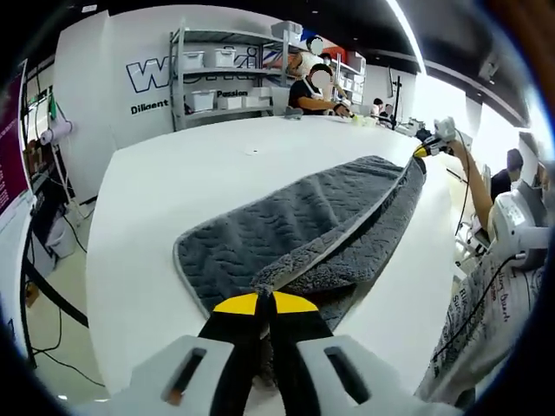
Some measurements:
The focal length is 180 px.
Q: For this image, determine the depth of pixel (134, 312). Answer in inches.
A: It's roughly 5.6 inches from the lens.
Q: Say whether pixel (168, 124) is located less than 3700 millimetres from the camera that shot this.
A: yes
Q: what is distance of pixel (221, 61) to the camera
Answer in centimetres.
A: About 147.3 centimetres.
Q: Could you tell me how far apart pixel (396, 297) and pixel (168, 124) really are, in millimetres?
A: Around 2733 millimetres.
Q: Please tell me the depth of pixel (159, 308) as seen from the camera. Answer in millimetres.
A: Somewhere near 155 millimetres.
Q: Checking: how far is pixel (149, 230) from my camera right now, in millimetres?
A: 251 millimetres, roughly.
